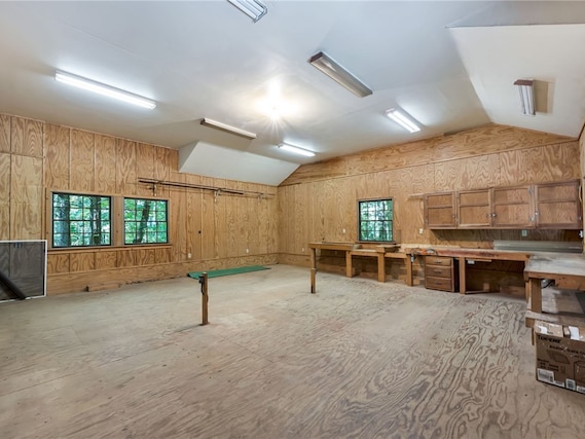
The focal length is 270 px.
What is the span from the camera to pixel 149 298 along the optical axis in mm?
5085

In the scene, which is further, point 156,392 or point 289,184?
point 289,184

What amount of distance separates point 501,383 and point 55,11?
5149 mm

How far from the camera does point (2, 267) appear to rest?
4977mm

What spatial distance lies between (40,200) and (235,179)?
14.4ft

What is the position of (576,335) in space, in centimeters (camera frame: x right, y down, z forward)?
(218, 89, 198)

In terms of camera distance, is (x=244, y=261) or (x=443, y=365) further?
(x=244, y=261)

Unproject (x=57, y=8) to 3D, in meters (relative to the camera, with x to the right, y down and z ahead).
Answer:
(-2.17, -1.95, 2.61)

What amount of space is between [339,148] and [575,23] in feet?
16.6

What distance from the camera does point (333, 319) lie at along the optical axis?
376 centimetres

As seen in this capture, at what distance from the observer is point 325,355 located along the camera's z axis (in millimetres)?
2732

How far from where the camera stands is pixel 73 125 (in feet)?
18.5

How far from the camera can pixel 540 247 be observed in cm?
452

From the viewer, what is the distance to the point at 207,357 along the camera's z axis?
9.05ft

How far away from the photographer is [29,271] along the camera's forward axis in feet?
17.0

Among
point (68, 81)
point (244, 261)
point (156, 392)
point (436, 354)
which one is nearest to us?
point (156, 392)

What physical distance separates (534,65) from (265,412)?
164 inches

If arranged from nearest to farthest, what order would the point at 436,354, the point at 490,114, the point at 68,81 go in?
the point at 436,354, the point at 68,81, the point at 490,114

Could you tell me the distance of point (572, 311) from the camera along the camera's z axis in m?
2.72

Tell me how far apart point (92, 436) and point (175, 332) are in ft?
5.53

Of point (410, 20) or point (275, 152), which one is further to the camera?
point (275, 152)

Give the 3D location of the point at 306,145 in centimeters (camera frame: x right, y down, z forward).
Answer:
(38, -187, 682)

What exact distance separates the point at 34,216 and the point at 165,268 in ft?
8.72
